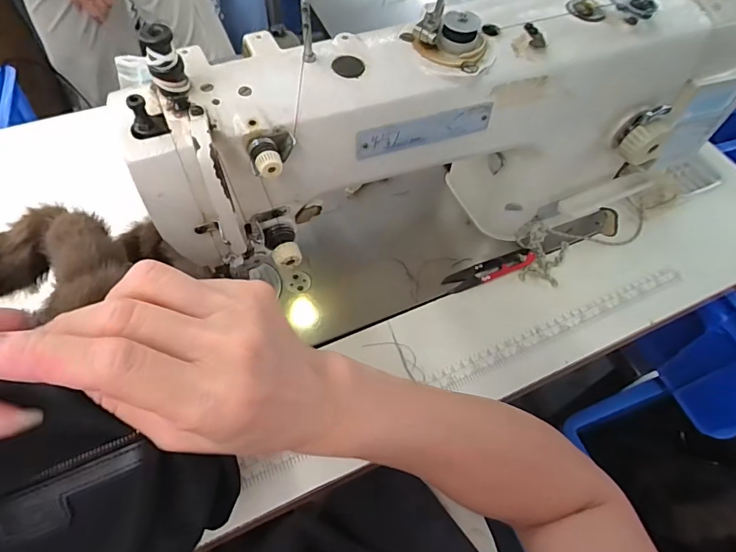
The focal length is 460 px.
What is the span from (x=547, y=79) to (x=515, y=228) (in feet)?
0.660

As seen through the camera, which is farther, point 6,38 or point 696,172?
point 6,38

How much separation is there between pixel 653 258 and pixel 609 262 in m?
0.066

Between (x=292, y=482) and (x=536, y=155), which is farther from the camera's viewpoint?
(x=536, y=155)

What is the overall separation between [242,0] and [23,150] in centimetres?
153.4

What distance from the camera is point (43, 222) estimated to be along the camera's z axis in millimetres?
342

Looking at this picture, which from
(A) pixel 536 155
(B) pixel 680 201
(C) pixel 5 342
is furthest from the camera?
(B) pixel 680 201

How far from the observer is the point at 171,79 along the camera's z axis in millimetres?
274

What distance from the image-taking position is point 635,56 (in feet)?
1.210

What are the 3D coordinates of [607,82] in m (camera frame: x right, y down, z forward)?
(0.196, -0.159, 0.375)

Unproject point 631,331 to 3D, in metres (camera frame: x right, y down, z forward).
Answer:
(0.280, 0.059, 0.487)

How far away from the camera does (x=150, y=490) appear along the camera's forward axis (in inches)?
10.07

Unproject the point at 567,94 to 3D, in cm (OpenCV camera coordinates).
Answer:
(15.6, -14.2, 35.8)

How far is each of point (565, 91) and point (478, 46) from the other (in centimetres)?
8.4

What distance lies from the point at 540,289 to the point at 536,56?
0.799 feet

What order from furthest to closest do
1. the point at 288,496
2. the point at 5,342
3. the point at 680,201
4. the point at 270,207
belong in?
the point at 680,201 > the point at 288,496 > the point at 270,207 > the point at 5,342

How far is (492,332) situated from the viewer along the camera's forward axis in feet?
1.518

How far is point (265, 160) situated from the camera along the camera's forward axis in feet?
0.875

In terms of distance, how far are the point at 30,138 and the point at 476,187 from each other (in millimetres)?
553

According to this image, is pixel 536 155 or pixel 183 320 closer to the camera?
pixel 183 320

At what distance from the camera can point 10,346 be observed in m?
0.151

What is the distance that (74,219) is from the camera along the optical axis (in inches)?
13.60

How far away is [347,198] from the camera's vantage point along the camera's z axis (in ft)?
1.769
